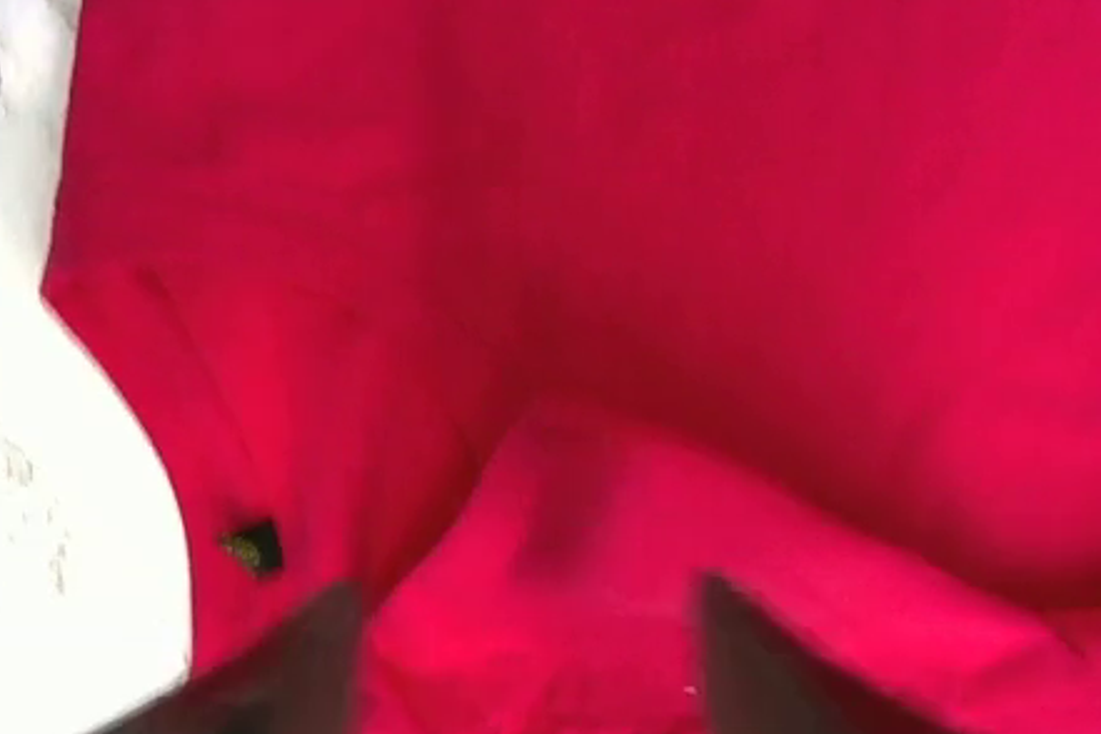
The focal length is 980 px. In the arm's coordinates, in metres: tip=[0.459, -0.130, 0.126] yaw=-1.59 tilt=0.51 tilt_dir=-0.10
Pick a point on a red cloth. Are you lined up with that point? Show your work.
Red cloth: at (880, 193)
Where the gripper would land: (510, 393)
Offset right in the picture ≈ 0.088 m
Offset up in the picture ≈ 0.049 m
Picture right, in the arm's axes = (cos(yaw), sin(yaw)) = (cos(-1.59), sin(-1.59)) = (-0.019, -1.000)
Picture up, in the arm's axes = (-sin(yaw), cos(yaw)) = (1.000, -0.019)
Move = offset right · picture right + offset up · picture up = 0.088 · (-0.019, -1.000) + 0.049 · (1.000, -0.019) = (0.047, -0.089) m
New position = tip + move = (0.459, -0.130) + (0.047, -0.089) = (0.506, -0.219) m
Length of the move = √(0.047² + (-0.089)²) = 0.101 m
Lined up (within 0.02 m)? 0.101 ≥ 0.02, so no
